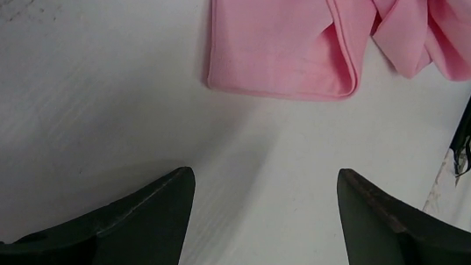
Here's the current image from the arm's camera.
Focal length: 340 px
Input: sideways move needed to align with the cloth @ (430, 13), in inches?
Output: Right: 4.5 in
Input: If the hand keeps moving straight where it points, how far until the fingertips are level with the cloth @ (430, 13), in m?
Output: 0.143 m
